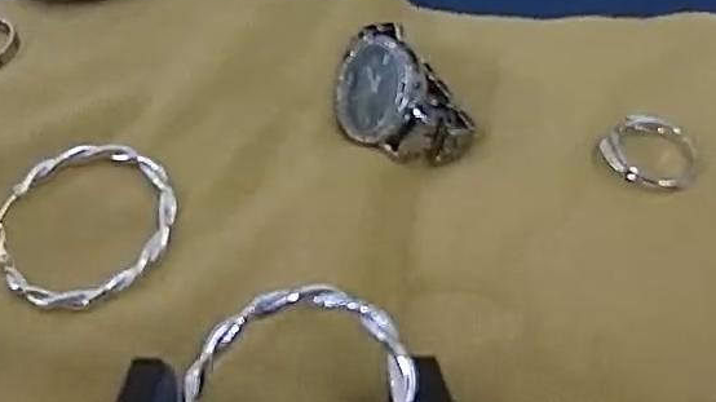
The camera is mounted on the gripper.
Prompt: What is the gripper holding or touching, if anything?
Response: A twisted silver hoop is between the gripper's dark fingers.

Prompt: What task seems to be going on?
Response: The gripper seems to be picking up or placing jewelry on a yellowish-brown cloth.

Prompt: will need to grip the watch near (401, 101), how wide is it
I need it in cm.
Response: I'd estimate 2 centimeters.

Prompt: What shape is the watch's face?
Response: Round

